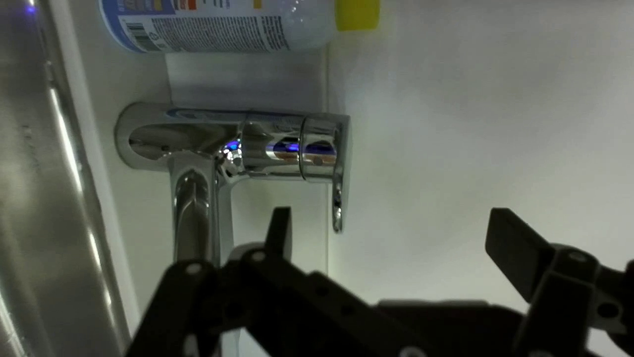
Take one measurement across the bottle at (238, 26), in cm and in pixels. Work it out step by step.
Actual size ≈ 20.0 cm
Opposite edges: (107, 26), (376, 26)
Size in the image = 376 − 107 = 269 px
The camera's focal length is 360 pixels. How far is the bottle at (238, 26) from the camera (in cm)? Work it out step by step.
Depth = focal length × actual size ÷ size in the image = 360 × 20.0 ÷ 269 = 26.8 cm
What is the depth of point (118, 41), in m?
0.283
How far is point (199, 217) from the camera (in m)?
0.243
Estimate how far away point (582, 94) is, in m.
0.299
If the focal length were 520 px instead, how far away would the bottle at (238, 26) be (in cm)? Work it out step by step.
Depth = focal length × actual size ÷ size in the image = 520 × 20.0 ÷ 269 = 38.7 cm
